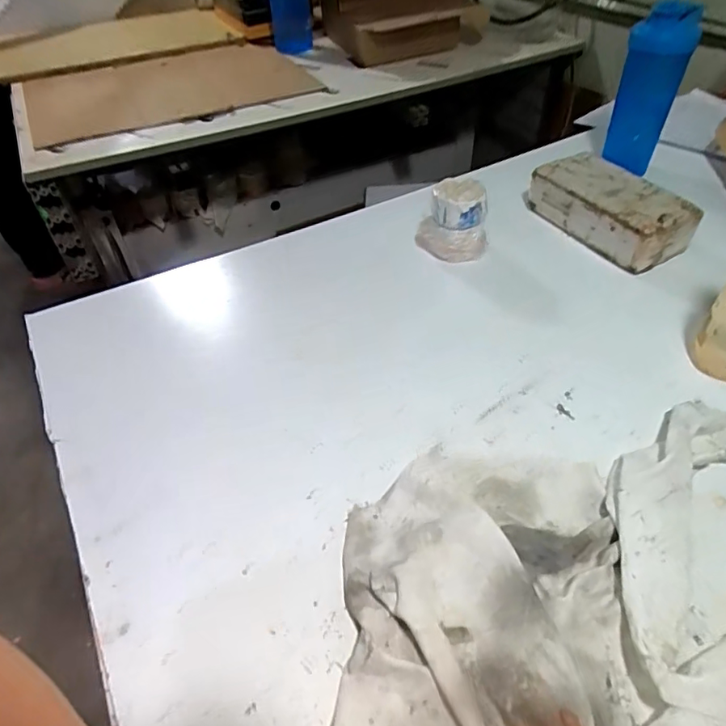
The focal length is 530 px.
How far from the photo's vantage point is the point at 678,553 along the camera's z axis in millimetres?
399

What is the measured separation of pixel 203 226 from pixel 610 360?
4.768 feet

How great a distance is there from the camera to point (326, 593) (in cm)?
41.0

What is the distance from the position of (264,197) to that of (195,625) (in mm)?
1455

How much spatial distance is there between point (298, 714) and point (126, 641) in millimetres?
140

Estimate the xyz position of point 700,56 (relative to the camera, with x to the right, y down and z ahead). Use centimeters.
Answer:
(63.8, -58.0, 100.8)

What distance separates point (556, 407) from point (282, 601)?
1.029ft

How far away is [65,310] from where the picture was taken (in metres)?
0.682

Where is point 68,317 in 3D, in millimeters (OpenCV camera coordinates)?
(-377, -58, 682)

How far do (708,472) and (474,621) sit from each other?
257 mm

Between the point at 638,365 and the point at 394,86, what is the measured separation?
0.940m

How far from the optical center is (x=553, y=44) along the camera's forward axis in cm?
127.4

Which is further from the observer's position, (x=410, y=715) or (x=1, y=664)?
(x=410, y=715)

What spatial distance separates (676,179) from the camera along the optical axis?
0.846 meters

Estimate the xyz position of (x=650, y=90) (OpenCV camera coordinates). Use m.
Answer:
(0.400, -0.379, 0.741)

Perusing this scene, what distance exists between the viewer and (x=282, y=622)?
1.304 feet

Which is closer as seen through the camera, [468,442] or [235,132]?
[468,442]

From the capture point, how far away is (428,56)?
1269mm

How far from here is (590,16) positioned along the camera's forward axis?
4.305ft

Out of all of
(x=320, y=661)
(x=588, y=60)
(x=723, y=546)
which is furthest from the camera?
(x=588, y=60)

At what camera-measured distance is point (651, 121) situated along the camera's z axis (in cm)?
77.4

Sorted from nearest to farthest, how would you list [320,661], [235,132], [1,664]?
1. [1,664]
2. [320,661]
3. [235,132]

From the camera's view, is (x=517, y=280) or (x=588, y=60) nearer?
(x=517, y=280)
